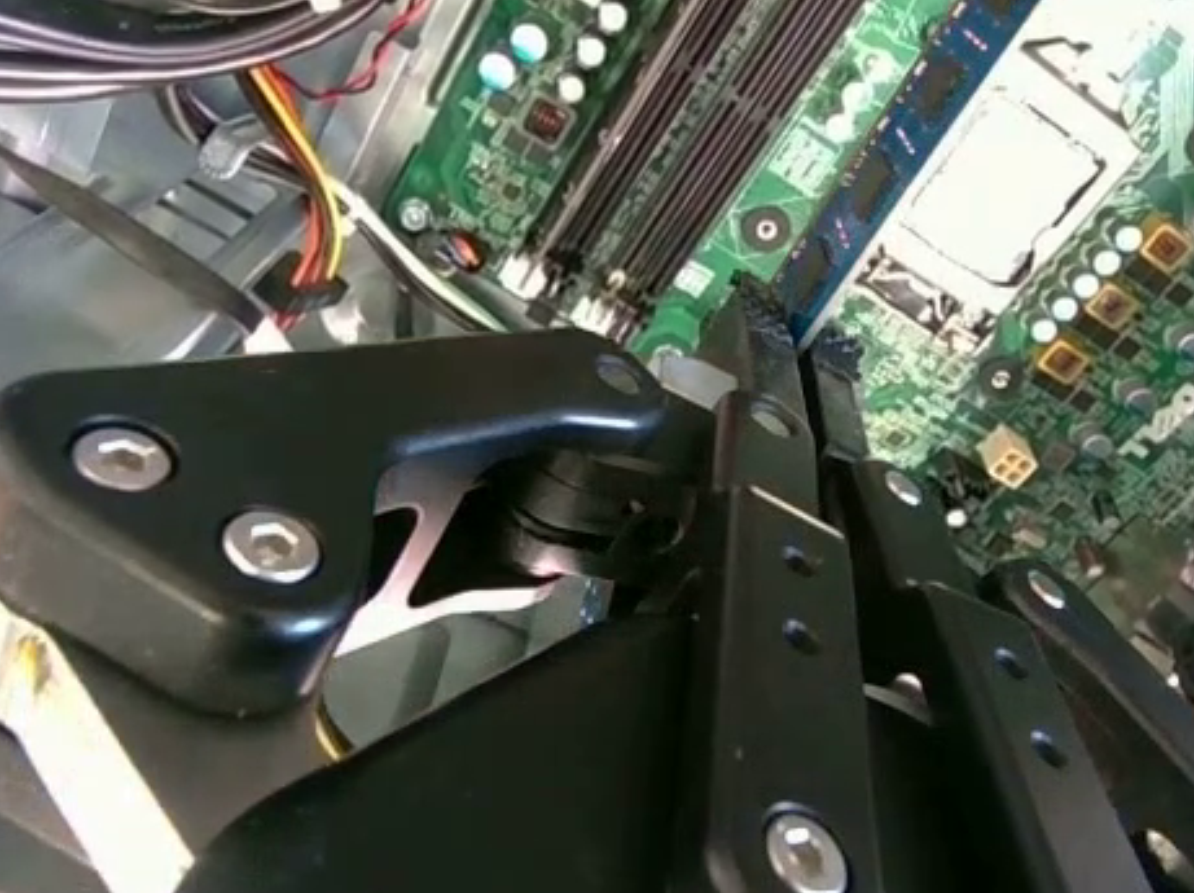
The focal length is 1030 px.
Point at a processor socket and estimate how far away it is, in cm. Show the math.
Location: (1011, 164)
Opposite edges: (927, 283), (1084, 95)
Size in pixels = √((1084 - 927)² + (283 - 95)²) = 245 px
Physical size ≈ 5.4 cm
Depth = focal length × physical size / size in pixels = 1030 × 5.4 / 245 = 22.7 cm
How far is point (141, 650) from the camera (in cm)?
6.8
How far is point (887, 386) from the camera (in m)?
0.27
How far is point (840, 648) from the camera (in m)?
0.08
